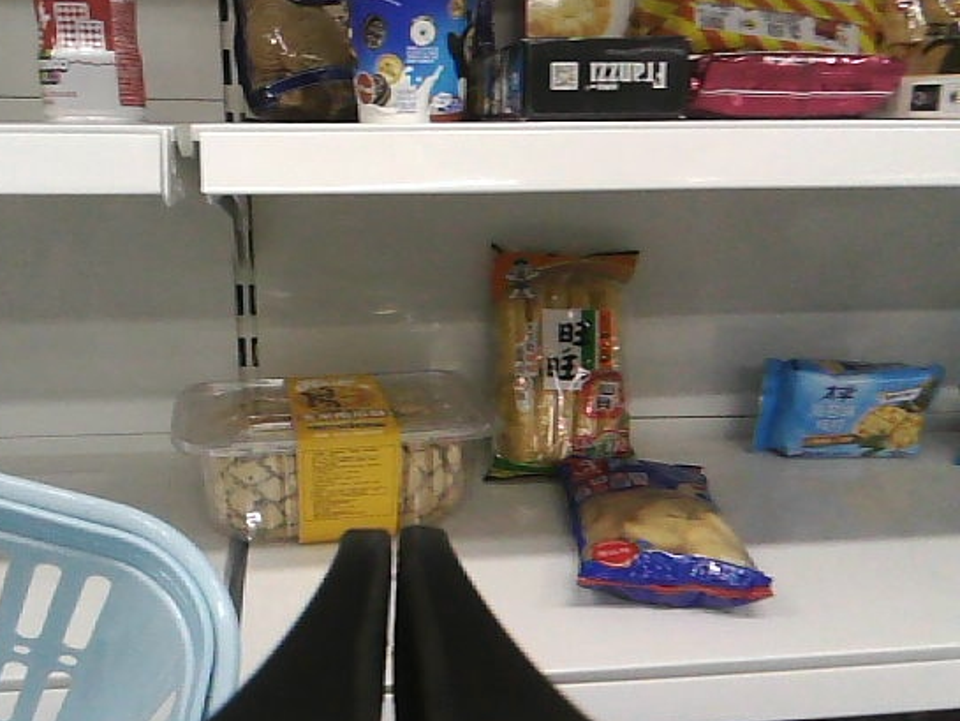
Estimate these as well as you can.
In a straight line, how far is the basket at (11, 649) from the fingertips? approx 244 mm
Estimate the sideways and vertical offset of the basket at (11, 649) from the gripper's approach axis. left 134 mm, down 131 mm
